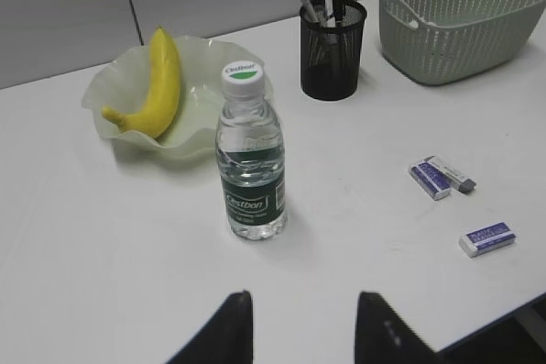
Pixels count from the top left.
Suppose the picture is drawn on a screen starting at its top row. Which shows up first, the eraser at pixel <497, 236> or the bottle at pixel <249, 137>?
the bottle
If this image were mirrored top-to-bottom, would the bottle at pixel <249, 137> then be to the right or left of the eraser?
left
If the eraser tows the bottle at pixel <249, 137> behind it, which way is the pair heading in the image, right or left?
right
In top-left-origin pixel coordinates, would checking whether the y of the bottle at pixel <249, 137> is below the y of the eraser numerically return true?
yes
